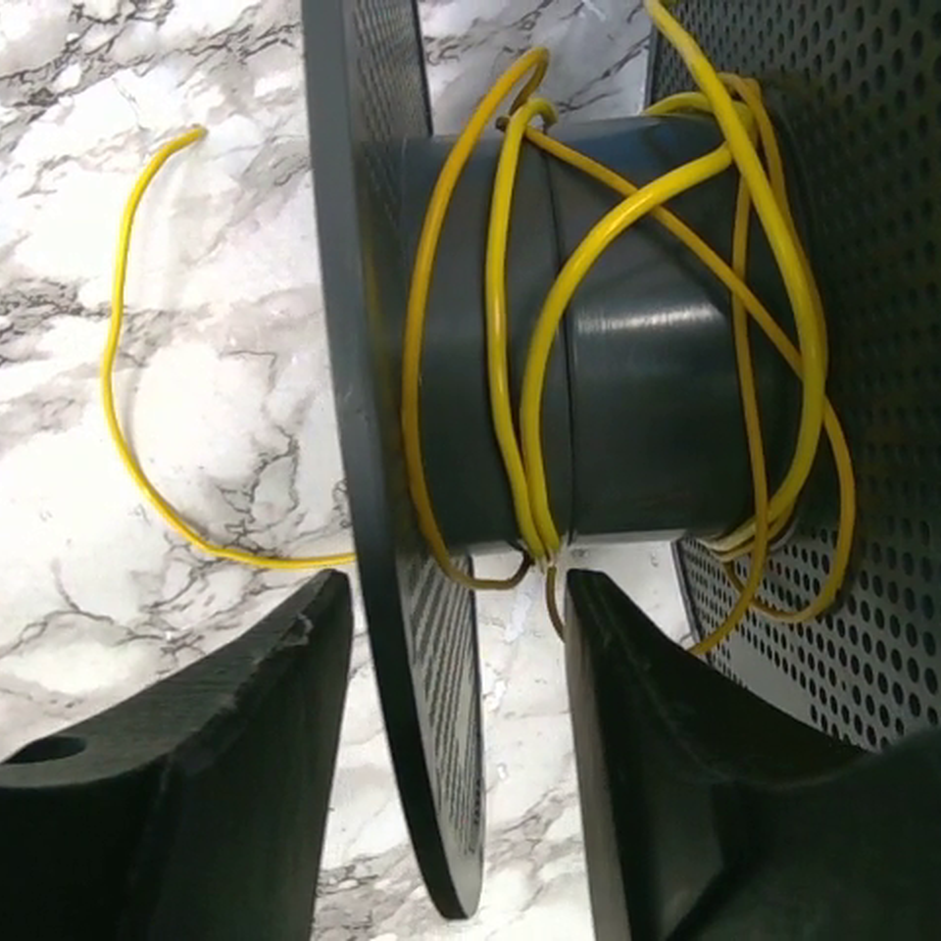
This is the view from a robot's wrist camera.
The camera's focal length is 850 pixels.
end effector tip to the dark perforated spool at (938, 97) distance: 10.0 cm
